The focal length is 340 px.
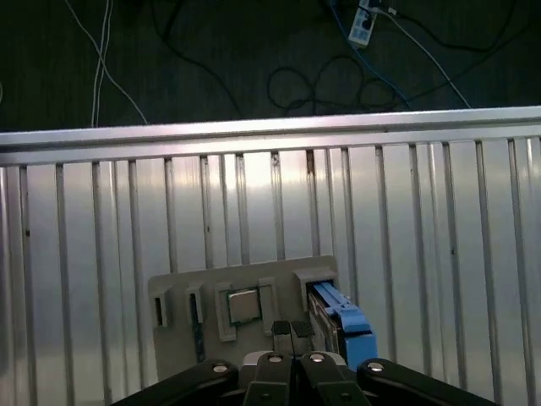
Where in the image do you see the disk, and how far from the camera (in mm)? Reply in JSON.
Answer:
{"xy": [340, 317], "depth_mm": 222}

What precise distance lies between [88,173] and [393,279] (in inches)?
14.30

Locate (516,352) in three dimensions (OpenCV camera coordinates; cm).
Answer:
(28.7, 16.8, 38.4)

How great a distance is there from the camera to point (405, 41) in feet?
4.107

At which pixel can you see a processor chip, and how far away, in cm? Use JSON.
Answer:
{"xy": [243, 307], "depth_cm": 35.6}

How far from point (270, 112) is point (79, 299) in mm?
982

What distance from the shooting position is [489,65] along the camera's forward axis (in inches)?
49.97

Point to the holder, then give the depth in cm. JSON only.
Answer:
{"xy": [182, 292], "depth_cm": 36.2}

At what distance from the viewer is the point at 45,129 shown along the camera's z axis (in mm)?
1187

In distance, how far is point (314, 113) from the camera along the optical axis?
122.4 centimetres

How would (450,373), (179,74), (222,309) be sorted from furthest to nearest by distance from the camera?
(179,74), (450,373), (222,309)

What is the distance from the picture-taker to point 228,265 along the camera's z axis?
375 millimetres

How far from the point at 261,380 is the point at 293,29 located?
4.379ft

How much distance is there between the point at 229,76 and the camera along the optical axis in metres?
1.212

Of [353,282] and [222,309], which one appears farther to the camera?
[353,282]

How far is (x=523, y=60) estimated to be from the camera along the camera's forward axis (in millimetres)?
1276

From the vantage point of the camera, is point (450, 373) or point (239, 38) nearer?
point (450, 373)

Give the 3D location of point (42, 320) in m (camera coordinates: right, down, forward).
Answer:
(-0.248, 0.124, 0.364)

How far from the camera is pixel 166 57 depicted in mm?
1205

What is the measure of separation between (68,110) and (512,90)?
165.6 cm
